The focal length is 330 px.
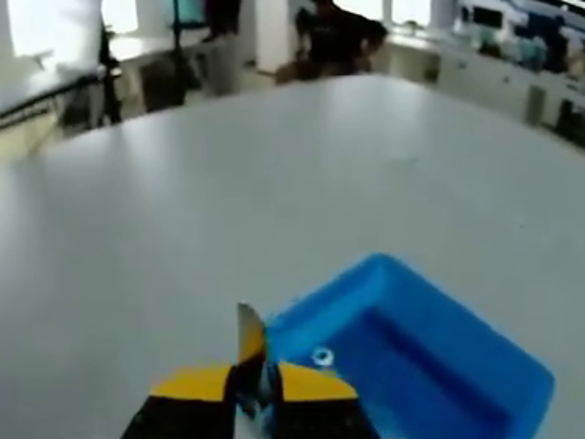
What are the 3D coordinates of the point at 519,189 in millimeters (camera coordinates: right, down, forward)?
(374, -41, 454)

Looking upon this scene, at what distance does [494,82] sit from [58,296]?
2.628 m

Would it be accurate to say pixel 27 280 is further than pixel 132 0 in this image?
No

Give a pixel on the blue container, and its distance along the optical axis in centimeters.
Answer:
(493,427), 17.2 centimeters

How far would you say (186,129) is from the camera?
0.586m

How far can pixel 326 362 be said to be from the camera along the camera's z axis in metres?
0.218

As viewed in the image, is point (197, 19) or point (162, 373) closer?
point (162, 373)

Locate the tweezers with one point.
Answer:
(249,332)

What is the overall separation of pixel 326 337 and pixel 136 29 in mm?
4287

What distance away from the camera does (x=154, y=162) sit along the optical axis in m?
0.472

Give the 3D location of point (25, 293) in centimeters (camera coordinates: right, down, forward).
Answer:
(-25.7, 7.9, 24.6)

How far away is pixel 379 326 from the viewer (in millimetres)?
249

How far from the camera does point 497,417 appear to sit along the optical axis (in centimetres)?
17.7

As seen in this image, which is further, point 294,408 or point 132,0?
point 132,0

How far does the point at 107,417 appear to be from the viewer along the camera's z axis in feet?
0.567

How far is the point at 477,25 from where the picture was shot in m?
3.798

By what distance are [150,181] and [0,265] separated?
0.233 metres

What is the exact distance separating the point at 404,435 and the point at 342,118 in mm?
585

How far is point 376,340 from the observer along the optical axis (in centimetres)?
24.1
